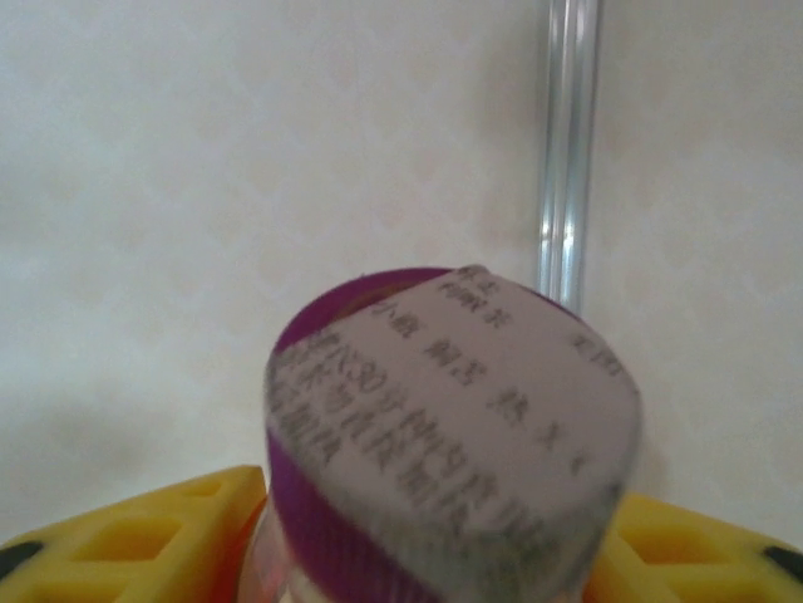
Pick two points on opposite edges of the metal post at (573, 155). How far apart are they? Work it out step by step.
True size ≈ 3.7 cm
Opposite edges: (544, 154), (590, 157)
Size in pixels = √((590 - 544)² + (157 - 154)²) = 46 px
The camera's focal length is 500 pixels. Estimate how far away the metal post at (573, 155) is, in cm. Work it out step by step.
Distance from the camera = focal length · true size / size in pixels = 500 · 3.7 / 46 = 40.2 cm
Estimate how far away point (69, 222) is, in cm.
32.0
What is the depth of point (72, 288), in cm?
33.3
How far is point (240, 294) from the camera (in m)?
0.376
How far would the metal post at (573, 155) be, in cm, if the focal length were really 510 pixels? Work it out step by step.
Distance from the camera = focal length · true size / size in pixels = 510 · 3.7 / 46 = 41.0 cm
